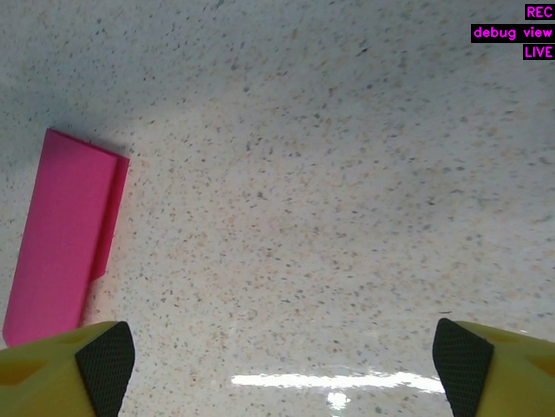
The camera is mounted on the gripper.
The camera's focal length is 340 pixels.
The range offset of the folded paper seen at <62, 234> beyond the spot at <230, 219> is 5.0 cm.
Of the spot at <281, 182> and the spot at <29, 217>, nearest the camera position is the spot at <281, 182>.
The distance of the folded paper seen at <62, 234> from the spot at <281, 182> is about 19.3 cm.
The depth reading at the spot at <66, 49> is 27.5 cm.
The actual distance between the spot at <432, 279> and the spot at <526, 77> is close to 10.8 cm.
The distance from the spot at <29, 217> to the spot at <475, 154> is 34.0 cm.
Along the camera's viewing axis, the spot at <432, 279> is 18.0 cm out.
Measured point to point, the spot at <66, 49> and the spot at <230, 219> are 20.4 cm apart.
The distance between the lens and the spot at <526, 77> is 16.0 cm.
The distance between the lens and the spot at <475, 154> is 17.0 cm.
